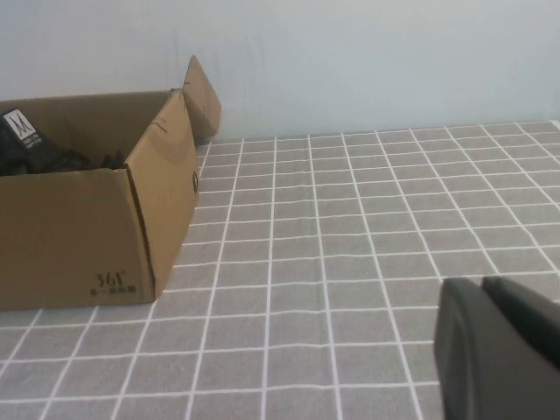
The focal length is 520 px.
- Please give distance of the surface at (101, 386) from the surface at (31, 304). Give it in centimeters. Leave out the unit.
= 12.6
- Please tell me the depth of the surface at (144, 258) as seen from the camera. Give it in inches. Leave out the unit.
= 16.6
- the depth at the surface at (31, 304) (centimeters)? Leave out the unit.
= 44.7
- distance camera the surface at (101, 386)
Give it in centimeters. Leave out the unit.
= 36.4
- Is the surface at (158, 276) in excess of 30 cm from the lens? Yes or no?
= yes
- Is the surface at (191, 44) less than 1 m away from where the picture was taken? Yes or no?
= yes
